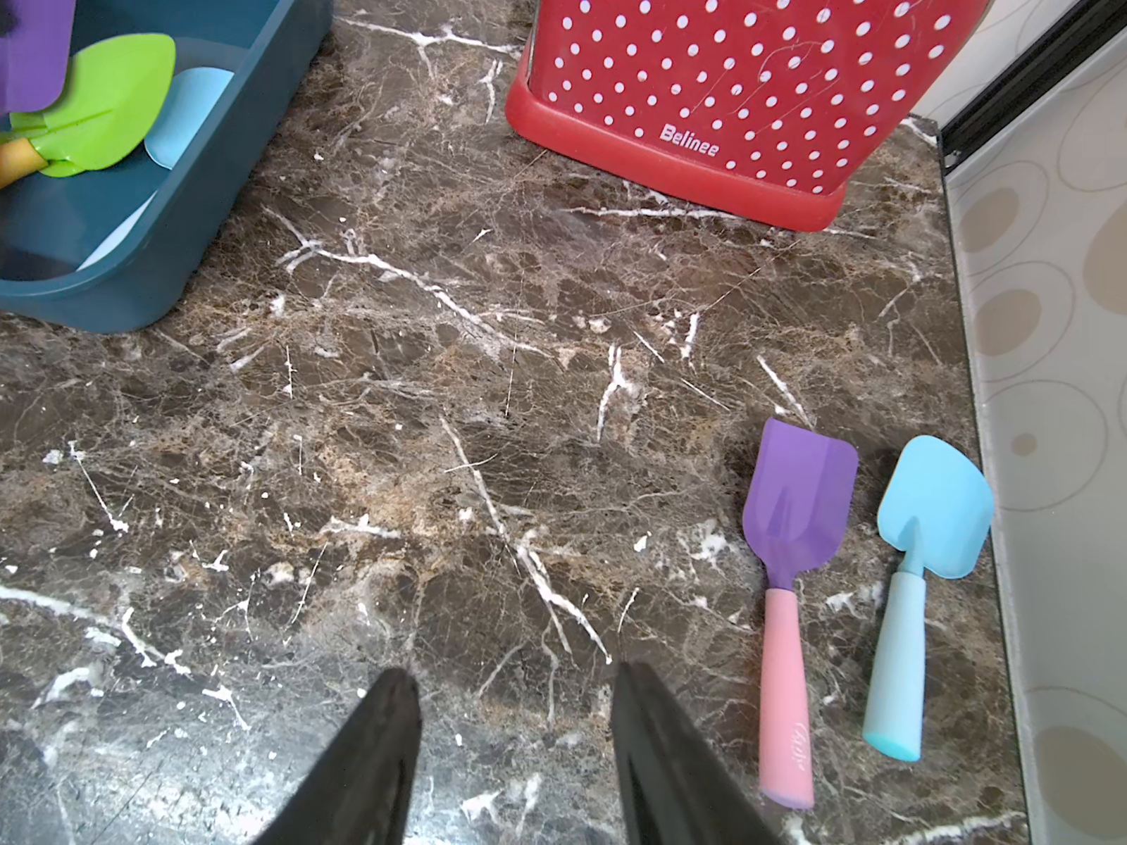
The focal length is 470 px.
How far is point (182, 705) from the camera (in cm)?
24.5
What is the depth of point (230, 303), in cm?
31.6
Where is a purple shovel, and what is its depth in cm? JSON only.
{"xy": [797, 503], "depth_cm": 30.5}
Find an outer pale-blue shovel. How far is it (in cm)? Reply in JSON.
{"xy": [934, 517], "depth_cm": 31.8}
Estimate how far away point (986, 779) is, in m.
0.288
